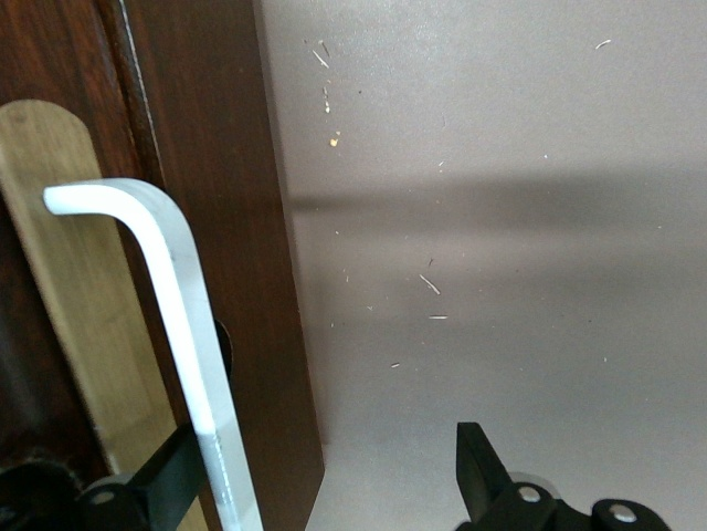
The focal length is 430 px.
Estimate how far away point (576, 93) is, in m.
0.213
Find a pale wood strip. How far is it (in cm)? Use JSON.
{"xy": [65, 288], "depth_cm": 11.4}
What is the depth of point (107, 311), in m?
0.127
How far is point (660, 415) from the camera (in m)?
0.263
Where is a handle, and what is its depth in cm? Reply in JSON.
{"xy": [177, 321], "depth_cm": 11.5}
